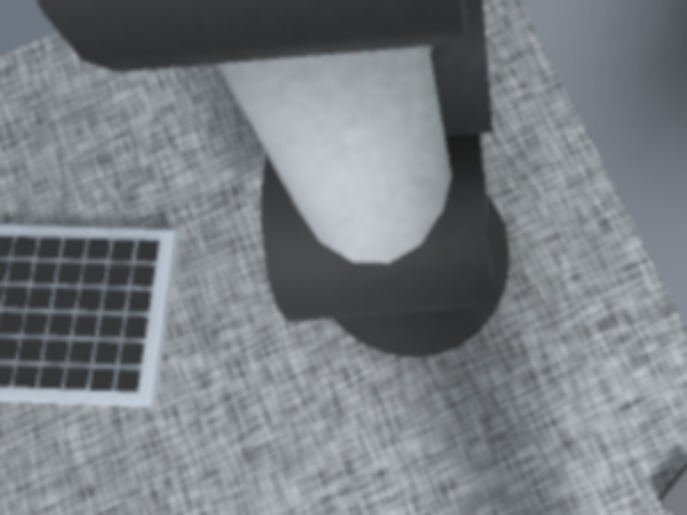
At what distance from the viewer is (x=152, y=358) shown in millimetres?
659

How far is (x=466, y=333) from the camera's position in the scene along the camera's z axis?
23.51 inches

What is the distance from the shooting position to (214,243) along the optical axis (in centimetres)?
67.9

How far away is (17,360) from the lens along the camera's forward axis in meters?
0.68

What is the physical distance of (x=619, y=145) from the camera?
1.29 m

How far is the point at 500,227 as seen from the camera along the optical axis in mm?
603

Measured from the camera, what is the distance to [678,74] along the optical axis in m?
1.29

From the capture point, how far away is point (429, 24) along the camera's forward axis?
0.806ft

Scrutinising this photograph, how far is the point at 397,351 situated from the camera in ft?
1.98
